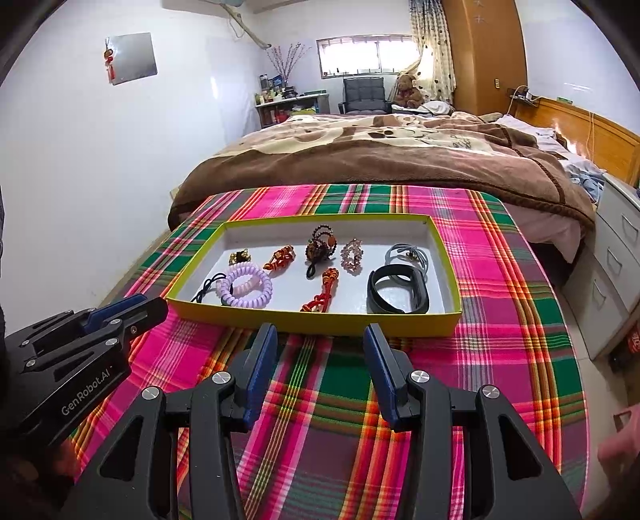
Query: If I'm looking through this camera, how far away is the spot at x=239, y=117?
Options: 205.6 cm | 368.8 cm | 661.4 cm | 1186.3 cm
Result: 205.6 cm
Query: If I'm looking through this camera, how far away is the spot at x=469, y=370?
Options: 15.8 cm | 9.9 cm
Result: 15.8 cm
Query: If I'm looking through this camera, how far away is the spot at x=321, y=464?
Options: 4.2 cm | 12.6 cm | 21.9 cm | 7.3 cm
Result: 12.6 cm
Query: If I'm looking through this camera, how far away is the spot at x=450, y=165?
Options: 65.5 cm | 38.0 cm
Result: 65.5 cm
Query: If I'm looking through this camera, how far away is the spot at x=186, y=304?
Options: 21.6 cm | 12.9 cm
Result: 21.6 cm
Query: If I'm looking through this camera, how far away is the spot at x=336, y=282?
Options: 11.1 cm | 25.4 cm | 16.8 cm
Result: 25.4 cm
